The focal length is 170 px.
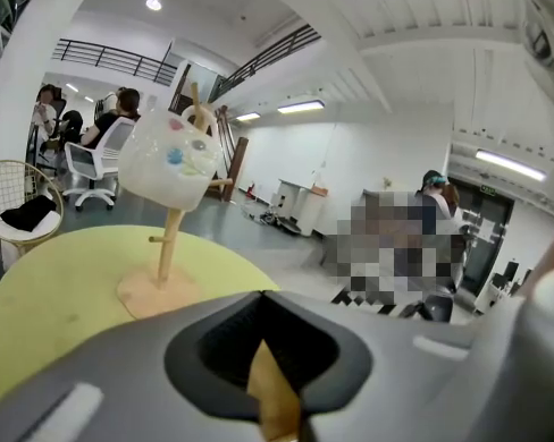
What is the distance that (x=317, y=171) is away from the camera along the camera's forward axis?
3.128 m

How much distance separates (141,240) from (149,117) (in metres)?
0.380

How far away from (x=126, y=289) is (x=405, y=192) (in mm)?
2636

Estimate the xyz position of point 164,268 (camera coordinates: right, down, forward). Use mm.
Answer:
(-194, 85, 256)

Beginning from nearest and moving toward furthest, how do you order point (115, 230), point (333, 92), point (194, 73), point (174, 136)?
point (174, 136)
point (115, 230)
point (333, 92)
point (194, 73)

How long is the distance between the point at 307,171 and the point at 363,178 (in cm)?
116.8

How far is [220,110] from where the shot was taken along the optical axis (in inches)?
163.99

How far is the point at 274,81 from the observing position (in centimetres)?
248.0

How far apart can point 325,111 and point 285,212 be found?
2235 millimetres

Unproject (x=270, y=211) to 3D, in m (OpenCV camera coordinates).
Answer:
(-0.106, -0.167, 2.954)

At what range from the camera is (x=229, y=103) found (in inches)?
153.46

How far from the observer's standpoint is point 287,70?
2138mm

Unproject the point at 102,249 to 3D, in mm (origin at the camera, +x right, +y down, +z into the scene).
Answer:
(-389, 74, 272)

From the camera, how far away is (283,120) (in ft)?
13.003

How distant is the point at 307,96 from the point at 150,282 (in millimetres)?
3854

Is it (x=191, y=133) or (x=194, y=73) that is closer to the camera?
(x=191, y=133)

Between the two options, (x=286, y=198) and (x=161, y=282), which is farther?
(x=286, y=198)

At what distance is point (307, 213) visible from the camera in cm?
269.3

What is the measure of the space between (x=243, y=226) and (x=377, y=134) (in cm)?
247.5

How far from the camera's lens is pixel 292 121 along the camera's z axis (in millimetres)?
3743

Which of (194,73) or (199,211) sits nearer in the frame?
(199,211)

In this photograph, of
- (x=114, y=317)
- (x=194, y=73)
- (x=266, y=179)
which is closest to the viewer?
(x=114, y=317)

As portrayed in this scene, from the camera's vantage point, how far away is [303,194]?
3.240 meters
